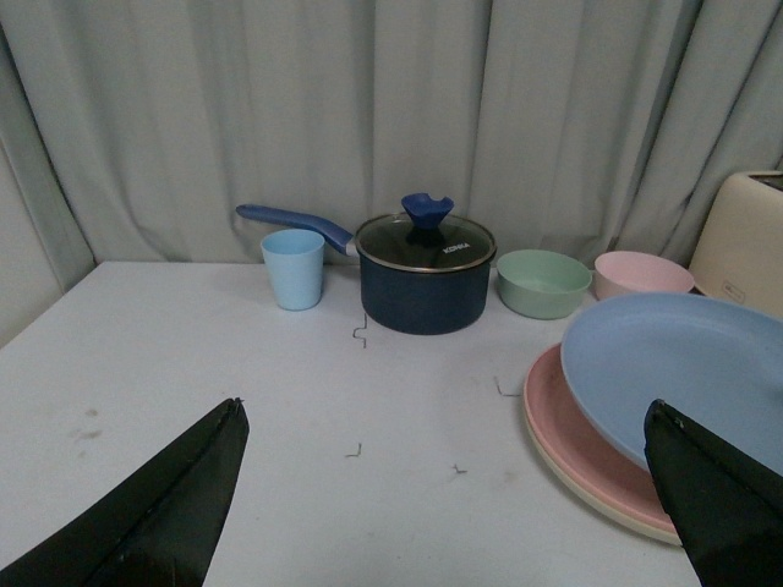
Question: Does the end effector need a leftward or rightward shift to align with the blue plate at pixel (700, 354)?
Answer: Right, I think.

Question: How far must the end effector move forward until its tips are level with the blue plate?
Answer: 27.7 cm or so.

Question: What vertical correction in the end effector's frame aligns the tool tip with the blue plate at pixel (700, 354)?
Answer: The gripper should go 19.1 cm down.

